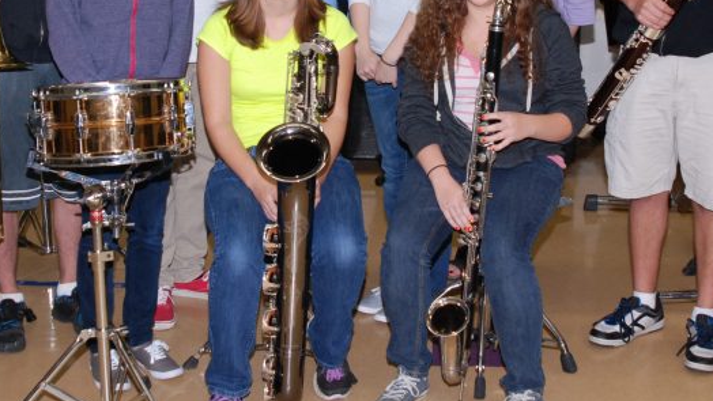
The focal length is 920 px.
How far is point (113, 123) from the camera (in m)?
2.225
